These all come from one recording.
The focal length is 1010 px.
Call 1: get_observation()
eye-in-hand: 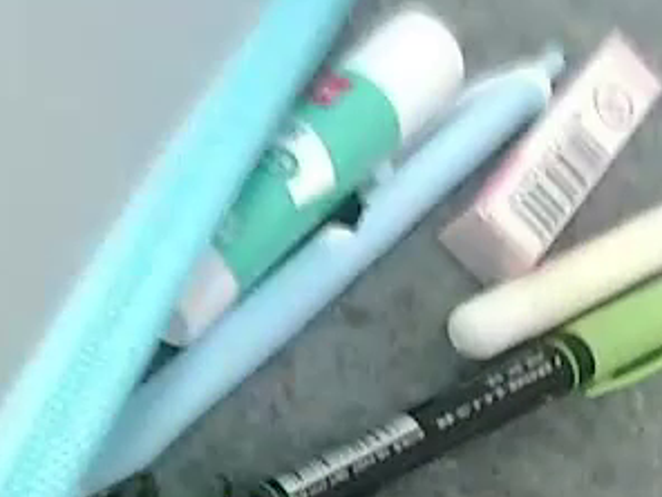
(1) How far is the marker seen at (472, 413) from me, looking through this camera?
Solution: The camera is 0.188 m from the marker seen at (472, 413).
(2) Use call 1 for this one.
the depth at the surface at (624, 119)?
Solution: The surface at (624, 119) sits about 0.222 m away.
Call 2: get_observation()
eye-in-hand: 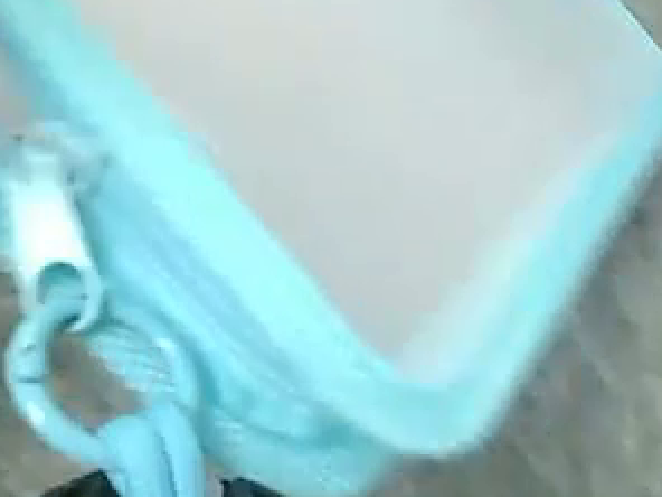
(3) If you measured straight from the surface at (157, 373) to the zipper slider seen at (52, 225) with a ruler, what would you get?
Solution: The distance is about 0.024 m.
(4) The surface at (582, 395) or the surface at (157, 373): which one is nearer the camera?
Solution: Looks like the surface at (157, 373).
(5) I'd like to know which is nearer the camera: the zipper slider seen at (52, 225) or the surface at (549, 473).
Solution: The zipper slider seen at (52, 225) is closer.
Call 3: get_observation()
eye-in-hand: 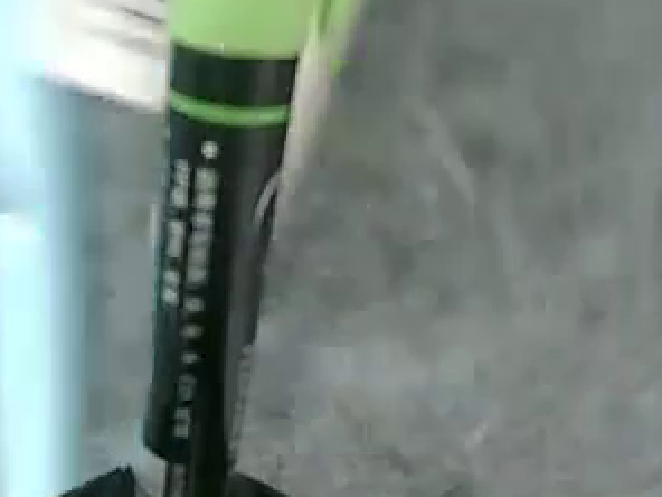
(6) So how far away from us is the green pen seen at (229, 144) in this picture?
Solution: Around 0.095 m.
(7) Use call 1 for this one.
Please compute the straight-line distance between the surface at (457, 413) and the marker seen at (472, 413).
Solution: Just about 0.003 m.
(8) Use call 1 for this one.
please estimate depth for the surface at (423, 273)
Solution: About 0.202 m from the camera.
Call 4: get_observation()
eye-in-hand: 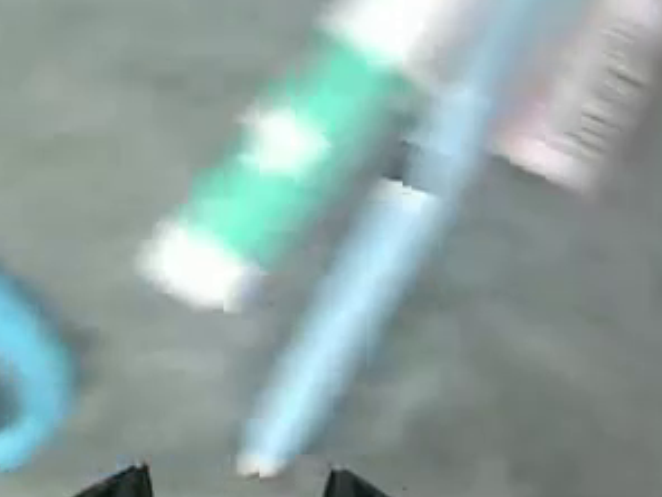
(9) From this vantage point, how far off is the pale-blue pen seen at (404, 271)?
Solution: Looks like 0.235 m.
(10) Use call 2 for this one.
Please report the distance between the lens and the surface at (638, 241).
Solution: It's roughly 0.282 m from the lens.
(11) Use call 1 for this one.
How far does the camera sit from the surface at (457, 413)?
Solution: Approximately 0.186 m.
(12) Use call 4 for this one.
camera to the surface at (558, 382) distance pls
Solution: Roughly 0.241 m from the viewpoint.
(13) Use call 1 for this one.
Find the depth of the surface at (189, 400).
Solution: 0.169 m from the camera.
